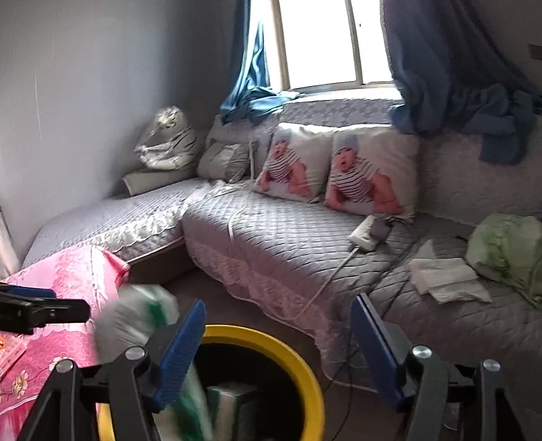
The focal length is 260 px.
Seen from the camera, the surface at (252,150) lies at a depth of one hundred sixty-four centimetres.
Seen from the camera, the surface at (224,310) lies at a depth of one hundred twelve centimetres.
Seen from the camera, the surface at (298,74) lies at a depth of one hundred eighty-five centimetres.
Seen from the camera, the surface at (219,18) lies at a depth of two hundred centimetres.
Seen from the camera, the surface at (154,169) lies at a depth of one hundred eighty-one centimetres.
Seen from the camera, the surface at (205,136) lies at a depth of two hundred eight centimetres.
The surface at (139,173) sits one hundred seventy-six centimetres from the camera.
